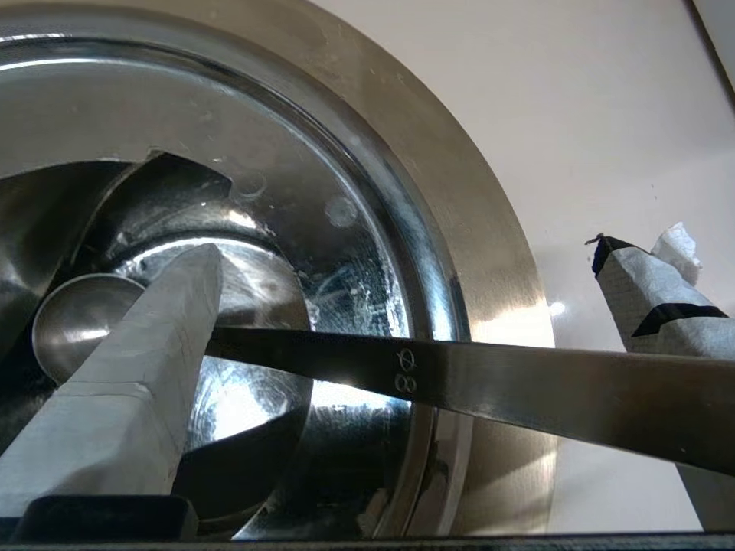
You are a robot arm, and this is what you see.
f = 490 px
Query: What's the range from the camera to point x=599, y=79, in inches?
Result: around 7.9 in
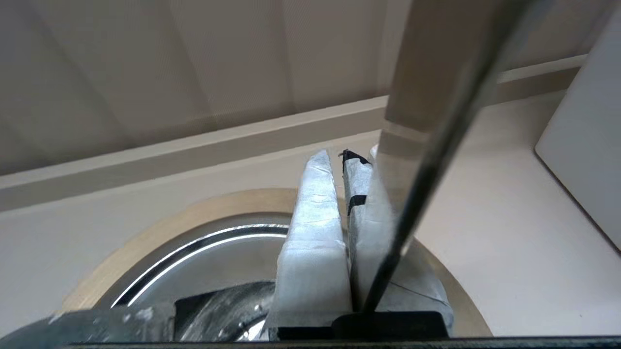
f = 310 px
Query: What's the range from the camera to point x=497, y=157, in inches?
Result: around 11.4 in
